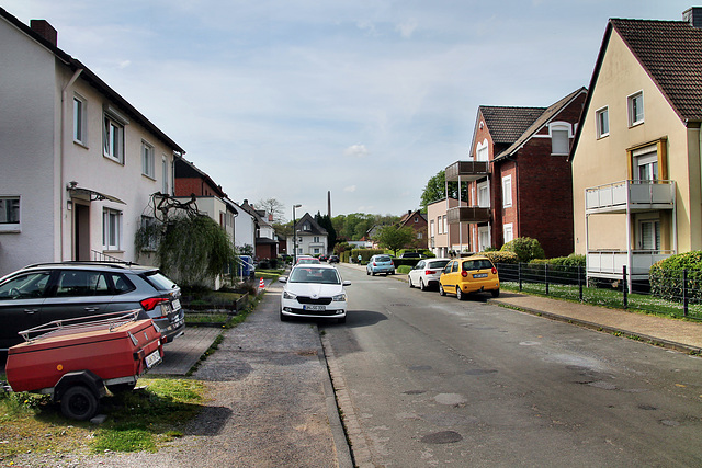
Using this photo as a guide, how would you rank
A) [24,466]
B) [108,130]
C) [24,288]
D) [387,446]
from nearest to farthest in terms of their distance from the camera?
[24,466], [387,446], [24,288], [108,130]

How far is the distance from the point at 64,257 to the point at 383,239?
46.7 meters

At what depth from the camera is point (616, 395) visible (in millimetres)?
6664

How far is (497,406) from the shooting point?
628 cm

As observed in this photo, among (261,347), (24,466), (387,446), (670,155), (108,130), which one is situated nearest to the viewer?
(24,466)

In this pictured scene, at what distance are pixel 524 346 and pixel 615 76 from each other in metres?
17.0

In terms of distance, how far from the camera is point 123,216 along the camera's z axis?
15.8 metres

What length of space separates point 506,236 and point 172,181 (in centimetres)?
2142

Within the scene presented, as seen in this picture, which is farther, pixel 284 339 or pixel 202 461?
pixel 284 339

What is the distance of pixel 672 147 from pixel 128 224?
18526 mm

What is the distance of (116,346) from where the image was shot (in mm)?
5488

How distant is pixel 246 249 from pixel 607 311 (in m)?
36.9

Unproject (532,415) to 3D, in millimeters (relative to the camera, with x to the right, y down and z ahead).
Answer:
(1985, 1991, 5867)

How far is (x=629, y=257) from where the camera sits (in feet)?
61.3

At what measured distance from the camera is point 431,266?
24.5 metres

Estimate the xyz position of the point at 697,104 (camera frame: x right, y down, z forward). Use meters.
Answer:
(12.09, -4.52, 18.75)

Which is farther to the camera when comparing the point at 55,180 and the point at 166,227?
the point at 166,227

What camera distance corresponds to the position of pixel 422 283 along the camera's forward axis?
976 inches

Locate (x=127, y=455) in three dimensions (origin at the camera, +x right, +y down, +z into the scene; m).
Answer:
(-1.88, 1.86, 4.52)

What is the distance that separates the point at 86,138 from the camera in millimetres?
13148

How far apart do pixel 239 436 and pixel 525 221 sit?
96.9 feet

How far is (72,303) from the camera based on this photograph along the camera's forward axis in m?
8.05
